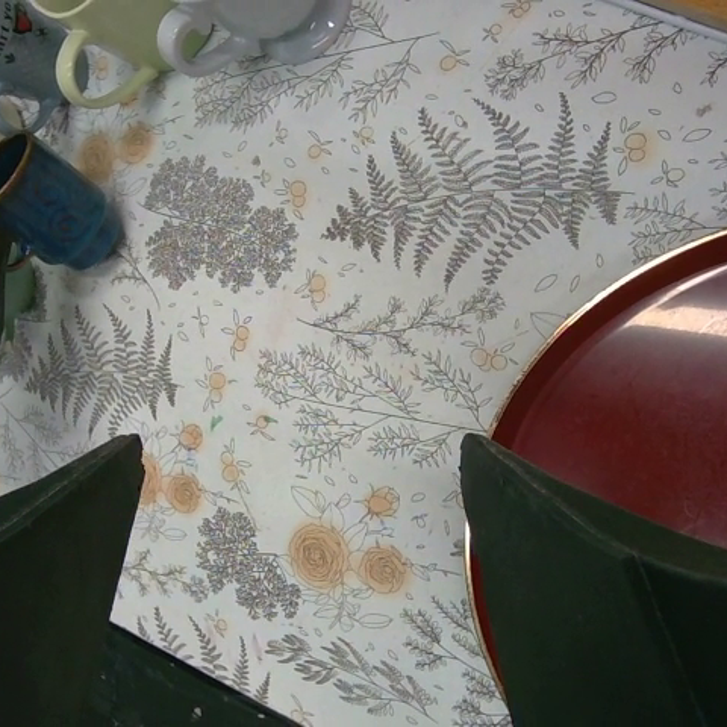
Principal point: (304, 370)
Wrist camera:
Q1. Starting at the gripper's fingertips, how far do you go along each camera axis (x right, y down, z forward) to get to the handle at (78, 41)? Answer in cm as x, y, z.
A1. (-13.1, -21.1, 19.4)

